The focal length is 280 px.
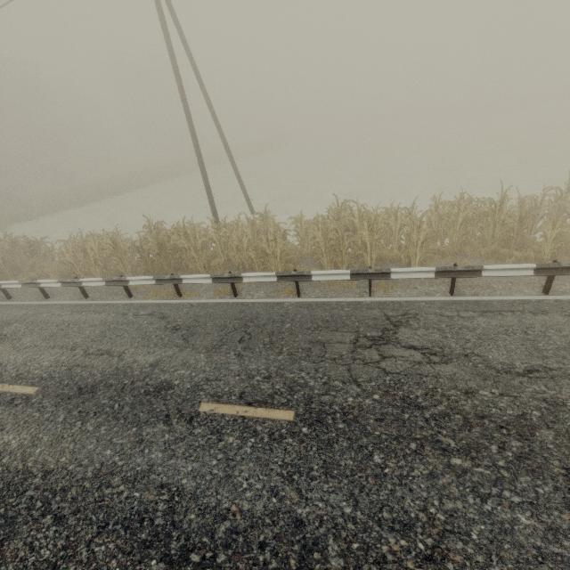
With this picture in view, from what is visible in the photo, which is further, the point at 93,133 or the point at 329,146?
the point at 93,133

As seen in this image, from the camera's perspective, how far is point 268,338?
6.64 m

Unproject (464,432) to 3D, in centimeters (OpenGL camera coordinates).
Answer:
(261, -214, -414)

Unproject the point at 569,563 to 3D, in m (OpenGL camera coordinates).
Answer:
(2.90, -2.84, -2.91)

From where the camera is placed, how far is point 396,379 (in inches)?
201

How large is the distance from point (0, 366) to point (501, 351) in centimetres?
1153

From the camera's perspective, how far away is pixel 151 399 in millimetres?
5582

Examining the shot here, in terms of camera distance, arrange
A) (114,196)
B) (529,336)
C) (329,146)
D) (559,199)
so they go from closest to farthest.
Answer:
(529,336)
(559,199)
(114,196)
(329,146)

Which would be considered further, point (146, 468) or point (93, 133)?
point (93, 133)

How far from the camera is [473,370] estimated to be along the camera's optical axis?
16.5 ft

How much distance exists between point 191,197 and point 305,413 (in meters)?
27.2

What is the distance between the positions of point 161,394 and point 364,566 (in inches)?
169

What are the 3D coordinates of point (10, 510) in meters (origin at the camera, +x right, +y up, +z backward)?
(-4.09, -3.36, -4.24)

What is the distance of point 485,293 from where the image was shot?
715 cm

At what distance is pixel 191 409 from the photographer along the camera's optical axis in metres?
5.24

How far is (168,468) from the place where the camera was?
4387 mm

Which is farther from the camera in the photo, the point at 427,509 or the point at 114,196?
the point at 114,196

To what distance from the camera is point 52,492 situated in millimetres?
4352

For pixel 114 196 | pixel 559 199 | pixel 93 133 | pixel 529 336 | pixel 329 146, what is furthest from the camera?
pixel 93 133

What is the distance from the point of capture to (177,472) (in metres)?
4.31

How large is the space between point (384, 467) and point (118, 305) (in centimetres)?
889
